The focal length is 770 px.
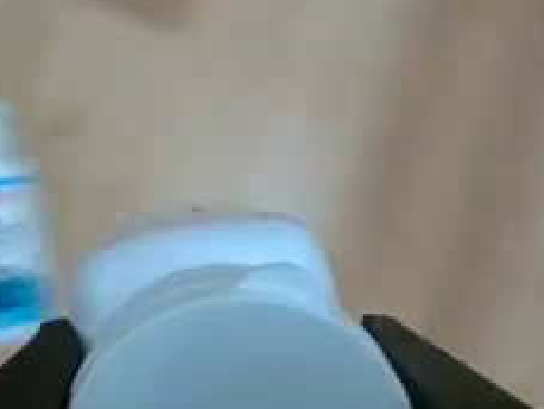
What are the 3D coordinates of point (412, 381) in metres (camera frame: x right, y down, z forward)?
(0.015, 0.019, 0.088)

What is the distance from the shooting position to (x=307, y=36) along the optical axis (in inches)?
12.92

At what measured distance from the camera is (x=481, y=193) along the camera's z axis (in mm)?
358

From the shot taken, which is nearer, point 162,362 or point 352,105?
point 162,362

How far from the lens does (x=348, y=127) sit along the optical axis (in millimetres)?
335

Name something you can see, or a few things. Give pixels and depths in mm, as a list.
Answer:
- white cap (174,386): 80 mm

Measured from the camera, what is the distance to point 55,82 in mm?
291

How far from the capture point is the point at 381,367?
0.274ft

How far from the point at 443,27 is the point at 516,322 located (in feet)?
0.44

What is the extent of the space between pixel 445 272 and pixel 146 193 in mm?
137

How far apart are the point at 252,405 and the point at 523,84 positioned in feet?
1.03

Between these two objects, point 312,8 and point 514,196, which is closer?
point 312,8

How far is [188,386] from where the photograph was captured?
3.16 inches

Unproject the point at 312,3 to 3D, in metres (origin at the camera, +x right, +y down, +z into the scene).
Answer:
(0.015, -0.083, 0.329)

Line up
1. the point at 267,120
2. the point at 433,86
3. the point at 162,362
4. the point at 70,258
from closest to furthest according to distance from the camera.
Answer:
the point at 162,362 → the point at 70,258 → the point at 267,120 → the point at 433,86

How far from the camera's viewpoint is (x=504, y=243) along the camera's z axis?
362 mm

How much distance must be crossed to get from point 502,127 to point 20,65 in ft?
0.69

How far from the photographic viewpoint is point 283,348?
0.266ft
